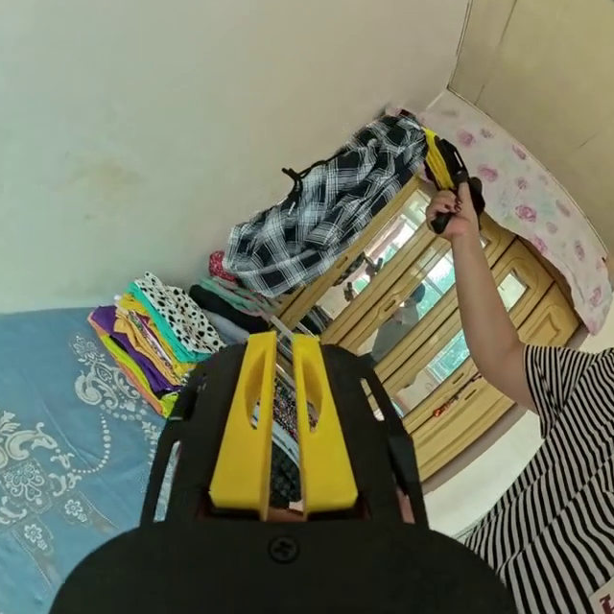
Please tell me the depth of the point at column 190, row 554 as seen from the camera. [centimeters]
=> 3.6 centimeters
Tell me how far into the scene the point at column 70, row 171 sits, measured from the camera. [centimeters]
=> 54.6 centimeters
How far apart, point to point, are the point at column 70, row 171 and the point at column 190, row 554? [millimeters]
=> 951 millimeters
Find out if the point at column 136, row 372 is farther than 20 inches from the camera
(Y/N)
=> Y
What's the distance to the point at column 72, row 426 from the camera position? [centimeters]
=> 49.8 centimeters
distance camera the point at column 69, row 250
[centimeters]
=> 69.2 centimeters
